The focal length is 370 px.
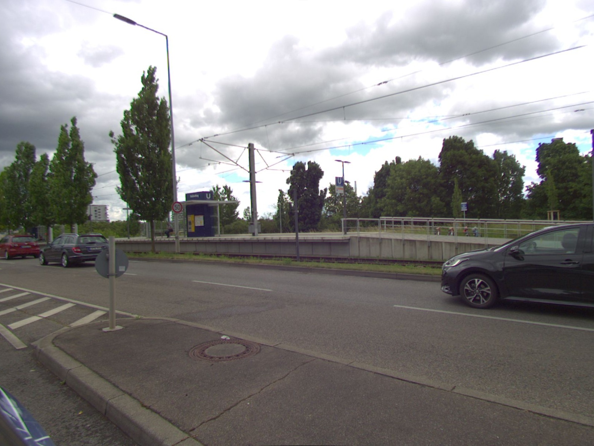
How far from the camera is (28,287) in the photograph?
415 inches

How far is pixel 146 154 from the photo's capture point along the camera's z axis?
66.4 feet

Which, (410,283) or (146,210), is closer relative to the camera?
(410,283)

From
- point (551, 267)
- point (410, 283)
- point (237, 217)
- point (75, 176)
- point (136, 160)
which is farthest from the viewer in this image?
point (237, 217)

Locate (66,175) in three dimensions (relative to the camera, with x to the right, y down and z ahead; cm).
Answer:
(-1676, -338, 2733)

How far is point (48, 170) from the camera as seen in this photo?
104 feet

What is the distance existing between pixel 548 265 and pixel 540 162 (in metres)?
37.2

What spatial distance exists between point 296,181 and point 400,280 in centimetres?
4341

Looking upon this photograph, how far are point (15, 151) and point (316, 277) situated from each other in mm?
36992

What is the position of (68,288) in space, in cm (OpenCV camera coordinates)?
(-603, 168, 994)

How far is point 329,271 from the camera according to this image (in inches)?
460

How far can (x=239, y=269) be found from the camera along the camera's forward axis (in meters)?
13.6

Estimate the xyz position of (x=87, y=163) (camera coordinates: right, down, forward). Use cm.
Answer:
(-1600, -441, 2874)

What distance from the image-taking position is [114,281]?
1106 cm

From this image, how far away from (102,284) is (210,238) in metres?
15.8

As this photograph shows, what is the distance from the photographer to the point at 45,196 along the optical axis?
30.5 metres

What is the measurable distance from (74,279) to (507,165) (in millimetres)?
42794

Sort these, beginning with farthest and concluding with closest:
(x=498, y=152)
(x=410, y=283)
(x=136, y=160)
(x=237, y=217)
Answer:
(x=237, y=217) > (x=498, y=152) > (x=136, y=160) > (x=410, y=283)

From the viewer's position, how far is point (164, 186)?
68.4ft

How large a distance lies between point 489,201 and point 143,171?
33.5 m

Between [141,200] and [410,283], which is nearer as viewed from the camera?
[410,283]

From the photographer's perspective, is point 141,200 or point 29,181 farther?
point 29,181

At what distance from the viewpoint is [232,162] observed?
82.4ft
